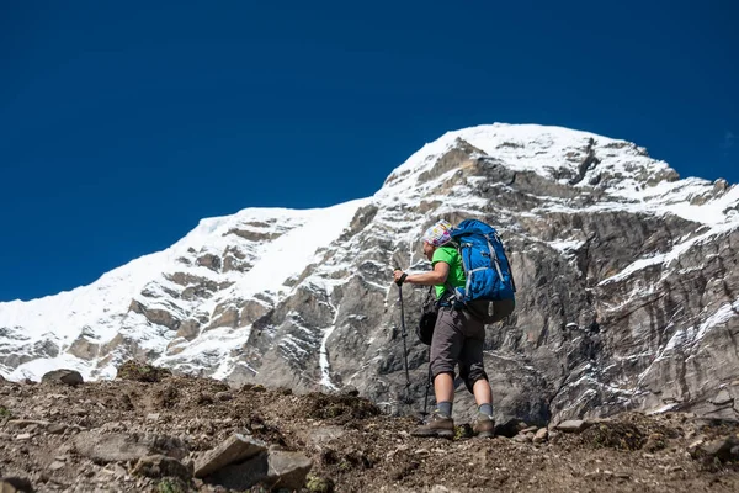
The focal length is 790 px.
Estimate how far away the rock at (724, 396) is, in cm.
1113.3
